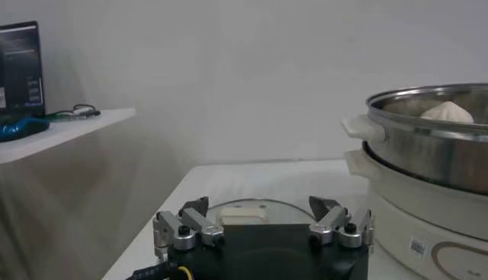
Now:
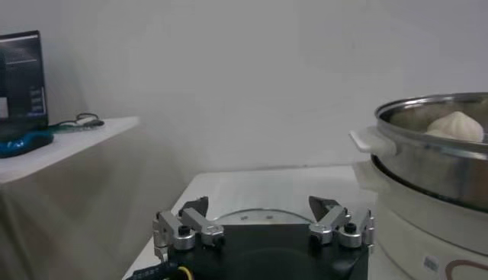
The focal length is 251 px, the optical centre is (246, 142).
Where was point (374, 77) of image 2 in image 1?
[369, 70]
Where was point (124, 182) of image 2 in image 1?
[121, 174]
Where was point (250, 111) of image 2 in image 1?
[246, 104]
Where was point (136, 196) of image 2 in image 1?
[132, 189]
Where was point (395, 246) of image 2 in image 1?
[385, 232]
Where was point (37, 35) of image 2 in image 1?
[35, 26]
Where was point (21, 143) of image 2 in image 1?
[16, 128]
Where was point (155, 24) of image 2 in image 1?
[152, 16]
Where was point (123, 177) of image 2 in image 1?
[119, 169]
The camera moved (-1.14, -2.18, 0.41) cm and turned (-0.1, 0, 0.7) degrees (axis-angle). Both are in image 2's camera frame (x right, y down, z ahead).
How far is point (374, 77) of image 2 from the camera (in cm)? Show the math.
Same point in image 1: (369, 70)
Lens distortion: small
Corrected for the turn = (369, 70) rotated by (0.1, 0, -0.7) degrees = (368, 68)
Parallax in y = 68 − 77 = -9 px, too small to triangulate
Estimated depth ≈ 64.2 cm
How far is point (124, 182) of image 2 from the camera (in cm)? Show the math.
Same point in image 1: (121, 174)
Lens distortion: small
Corrected for the turn = (121, 174) rotated by (0.1, 0, -0.7) degrees = (121, 175)
Parallax in y = 175 − 182 = -7 px, too small to triangulate
Estimated depth ≈ 85.5 cm
